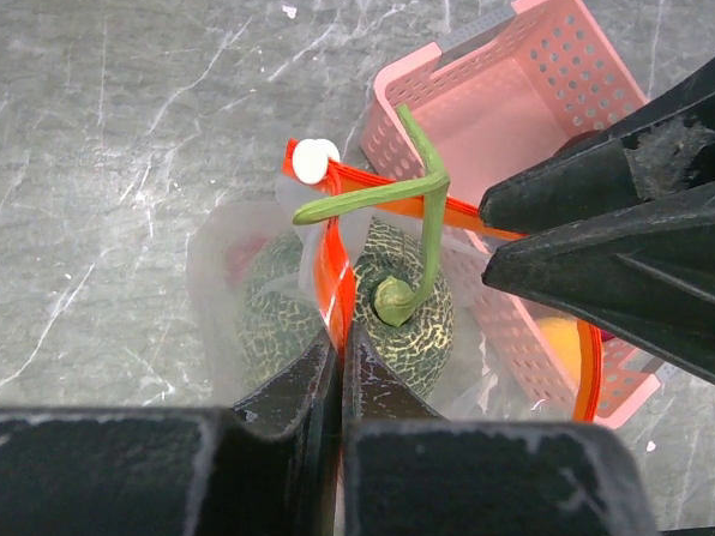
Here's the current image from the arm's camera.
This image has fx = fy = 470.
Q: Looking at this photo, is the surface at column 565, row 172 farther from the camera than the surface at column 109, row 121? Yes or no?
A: No
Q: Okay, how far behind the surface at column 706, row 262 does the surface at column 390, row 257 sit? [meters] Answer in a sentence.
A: That's about 0.101 m.
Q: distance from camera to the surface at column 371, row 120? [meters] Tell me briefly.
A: Maybe 0.345 m.
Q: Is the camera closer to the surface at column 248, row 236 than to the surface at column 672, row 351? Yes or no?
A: No
